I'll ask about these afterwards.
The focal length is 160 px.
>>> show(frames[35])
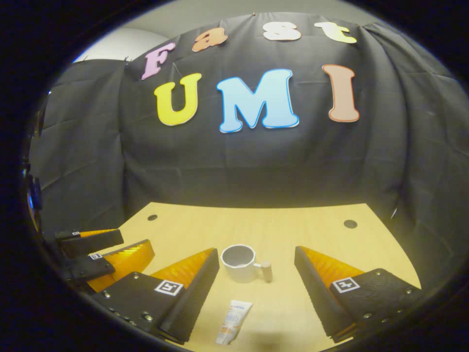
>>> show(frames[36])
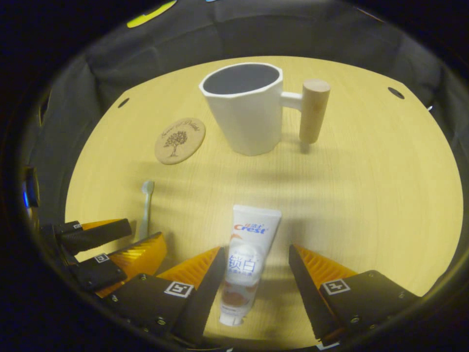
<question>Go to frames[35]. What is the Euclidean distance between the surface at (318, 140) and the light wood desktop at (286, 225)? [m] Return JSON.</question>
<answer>{"value_m": 0.406}</answer>
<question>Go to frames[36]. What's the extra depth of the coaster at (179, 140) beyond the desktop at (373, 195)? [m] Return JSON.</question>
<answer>{"value_m": 0.100}</answer>
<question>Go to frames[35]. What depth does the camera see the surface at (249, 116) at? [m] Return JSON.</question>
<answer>{"value_m": 0.608}</answer>
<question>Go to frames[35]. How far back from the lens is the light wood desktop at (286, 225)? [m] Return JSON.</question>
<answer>{"value_m": 0.512}</answer>
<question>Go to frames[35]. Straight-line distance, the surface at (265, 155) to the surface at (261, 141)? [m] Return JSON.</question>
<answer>{"value_m": 0.068}</answer>
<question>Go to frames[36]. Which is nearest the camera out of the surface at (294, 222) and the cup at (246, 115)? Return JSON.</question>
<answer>{"value": "cup at (246, 115)"}</answer>
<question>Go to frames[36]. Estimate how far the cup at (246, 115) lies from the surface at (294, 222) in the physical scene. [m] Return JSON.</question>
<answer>{"value_m": 0.130}</answer>
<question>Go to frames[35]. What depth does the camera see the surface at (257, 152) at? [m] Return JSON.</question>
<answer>{"value_m": 0.656}</answer>
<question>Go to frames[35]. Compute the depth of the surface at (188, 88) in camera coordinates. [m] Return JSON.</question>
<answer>{"value_m": 0.634}</answer>
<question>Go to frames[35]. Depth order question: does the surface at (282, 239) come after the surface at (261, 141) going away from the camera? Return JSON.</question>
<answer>{"value": false}</answer>
